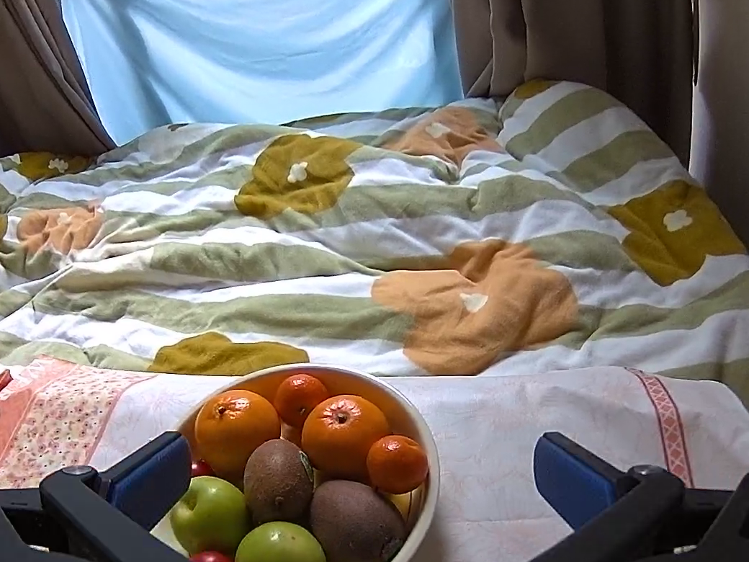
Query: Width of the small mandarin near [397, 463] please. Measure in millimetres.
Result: 37 mm
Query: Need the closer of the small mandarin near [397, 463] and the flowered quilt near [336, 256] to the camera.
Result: the small mandarin
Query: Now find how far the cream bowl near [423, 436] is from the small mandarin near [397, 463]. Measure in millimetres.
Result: 38 mm
